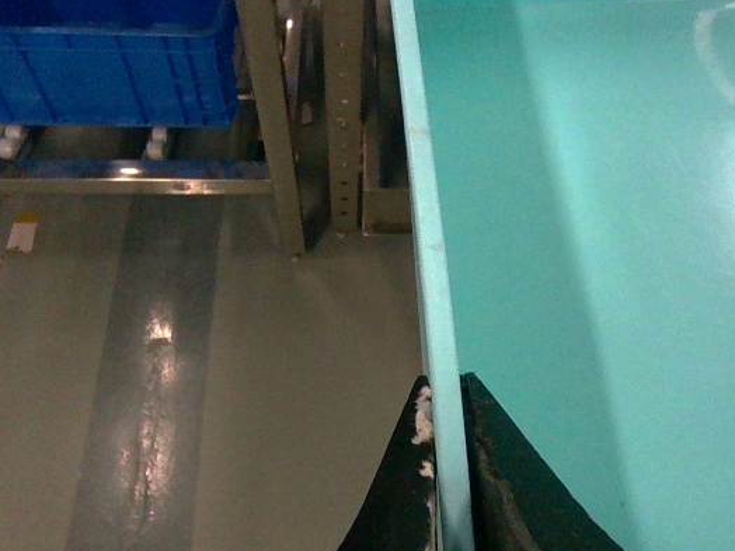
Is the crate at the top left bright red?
No, it's blue.

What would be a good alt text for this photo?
A gripper's dark tip meets the edge of a smooth teal surface, with a shiny floor and metal shelving beyond.

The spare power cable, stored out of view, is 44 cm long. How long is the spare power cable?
44 cm

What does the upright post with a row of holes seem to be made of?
Metal

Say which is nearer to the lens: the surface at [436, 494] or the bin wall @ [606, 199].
surface at [436, 494]

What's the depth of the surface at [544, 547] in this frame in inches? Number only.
2.5

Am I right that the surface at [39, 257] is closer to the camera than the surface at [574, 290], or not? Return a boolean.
false

